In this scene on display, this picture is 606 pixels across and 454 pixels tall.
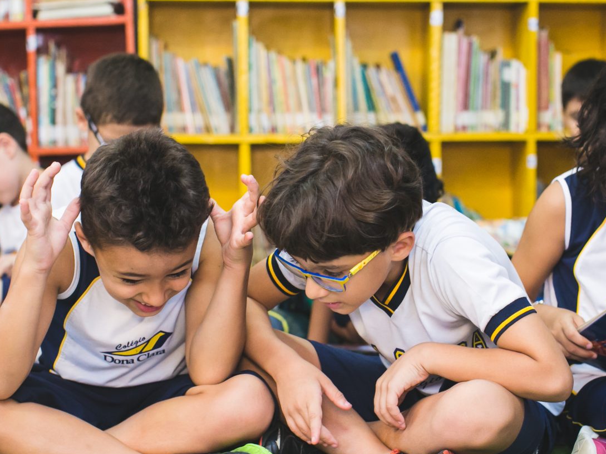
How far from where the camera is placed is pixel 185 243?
1386mm

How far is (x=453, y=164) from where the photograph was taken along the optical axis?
362cm

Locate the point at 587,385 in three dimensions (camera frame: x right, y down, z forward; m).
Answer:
(0.52, 0.29, 1.56)

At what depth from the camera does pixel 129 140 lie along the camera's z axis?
4.68ft

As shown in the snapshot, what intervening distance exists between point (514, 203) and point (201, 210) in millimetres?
2426

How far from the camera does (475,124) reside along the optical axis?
335 cm

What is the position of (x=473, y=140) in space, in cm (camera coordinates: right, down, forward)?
(67, -34, 340)

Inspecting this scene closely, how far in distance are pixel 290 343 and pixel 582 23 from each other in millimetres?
2460

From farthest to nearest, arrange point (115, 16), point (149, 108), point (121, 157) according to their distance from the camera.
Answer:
1. point (115, 16)
2. point (149, 108)
3. point (121, 157)

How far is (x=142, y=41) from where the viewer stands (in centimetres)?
324

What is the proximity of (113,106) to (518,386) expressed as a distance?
4.97 ft

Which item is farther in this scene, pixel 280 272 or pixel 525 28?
pixel 525 28

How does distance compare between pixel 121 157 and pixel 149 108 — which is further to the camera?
pixel 149 108

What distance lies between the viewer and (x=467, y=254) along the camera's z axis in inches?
53.1

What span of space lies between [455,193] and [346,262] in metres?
2.39

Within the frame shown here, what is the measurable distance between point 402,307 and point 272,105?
1994mm

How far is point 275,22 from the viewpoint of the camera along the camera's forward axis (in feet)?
11.5

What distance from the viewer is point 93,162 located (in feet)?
4.65

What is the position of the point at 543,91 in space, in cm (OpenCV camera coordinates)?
(93, -53, 336)

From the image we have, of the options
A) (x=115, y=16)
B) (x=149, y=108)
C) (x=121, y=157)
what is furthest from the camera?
(x=115, y=16)

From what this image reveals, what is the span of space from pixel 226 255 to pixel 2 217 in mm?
1523

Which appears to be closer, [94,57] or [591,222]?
[591,222]

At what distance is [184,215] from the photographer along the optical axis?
53.8 inches
